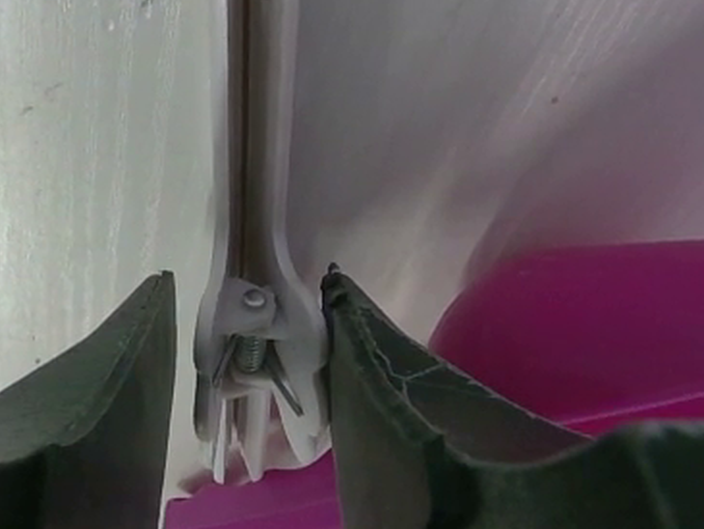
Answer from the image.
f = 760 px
| the surface at (614, 288) depth from viewpoint (cm) | 12.4 |
| viewer distance to the surface at (294, 479) (cm) | 20.2 |
| camera-to-surface at (392, 120) distance (cm) | 14.4 |
| the surface at (388, 122) distance to camera (cm) | 14.4 |
| camera range to the surface at (593, 408) (cm) | 11.3 |
